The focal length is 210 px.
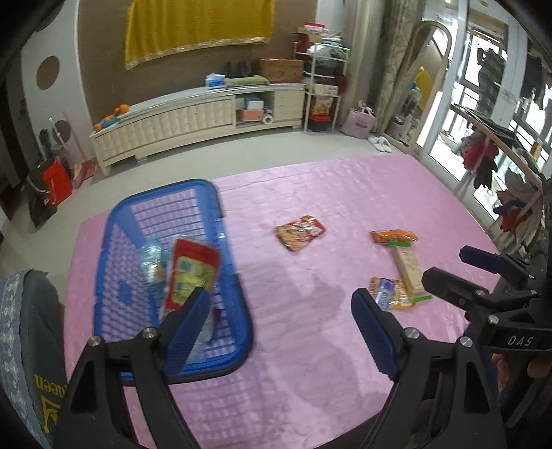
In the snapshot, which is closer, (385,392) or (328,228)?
(385,392)

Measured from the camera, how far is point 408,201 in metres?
0.488

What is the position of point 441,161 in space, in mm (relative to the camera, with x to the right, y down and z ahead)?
(1532, -654, 1462)

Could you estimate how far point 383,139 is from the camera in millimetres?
1660

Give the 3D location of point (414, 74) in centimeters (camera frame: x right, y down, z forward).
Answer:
(142.7, -164.1, 139.5)

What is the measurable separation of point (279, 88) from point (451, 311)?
164.3cm

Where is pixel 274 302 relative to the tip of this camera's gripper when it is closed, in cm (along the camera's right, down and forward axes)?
(-0.5, 7.3, 17.5)

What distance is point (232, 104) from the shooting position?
1.301 meters

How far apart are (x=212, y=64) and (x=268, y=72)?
464 mm

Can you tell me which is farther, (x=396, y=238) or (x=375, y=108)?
(x=375, y=108)

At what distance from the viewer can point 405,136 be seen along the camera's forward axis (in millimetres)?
1818

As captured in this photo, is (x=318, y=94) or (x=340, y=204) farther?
(x=318, y=94)

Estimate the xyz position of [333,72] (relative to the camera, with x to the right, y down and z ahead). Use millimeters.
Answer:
(444, -1275, 1309)

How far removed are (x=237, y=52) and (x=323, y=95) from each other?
0.797 m

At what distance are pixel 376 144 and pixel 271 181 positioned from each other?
62.79 inches

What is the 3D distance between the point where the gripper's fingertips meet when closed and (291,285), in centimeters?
20.2

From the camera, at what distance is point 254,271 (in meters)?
0.337

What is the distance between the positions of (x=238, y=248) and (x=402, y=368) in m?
0.330

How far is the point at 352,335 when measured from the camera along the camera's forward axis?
0.901ft

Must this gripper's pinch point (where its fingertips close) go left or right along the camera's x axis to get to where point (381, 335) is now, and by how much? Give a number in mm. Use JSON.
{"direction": "right", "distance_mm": 43}

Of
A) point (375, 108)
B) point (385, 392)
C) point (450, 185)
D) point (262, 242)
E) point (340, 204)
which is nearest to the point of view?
point (385, 392)

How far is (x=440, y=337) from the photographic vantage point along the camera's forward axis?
255mm

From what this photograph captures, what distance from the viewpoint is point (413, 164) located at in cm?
62.6

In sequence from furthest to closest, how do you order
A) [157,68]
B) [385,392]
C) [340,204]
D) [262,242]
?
[157,68], [340,204], [262,242], [385,392]

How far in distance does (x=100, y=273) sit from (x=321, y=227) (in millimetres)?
371

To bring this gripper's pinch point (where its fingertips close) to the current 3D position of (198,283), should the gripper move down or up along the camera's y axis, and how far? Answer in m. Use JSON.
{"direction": "down", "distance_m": 0.036}

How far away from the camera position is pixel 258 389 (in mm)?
220
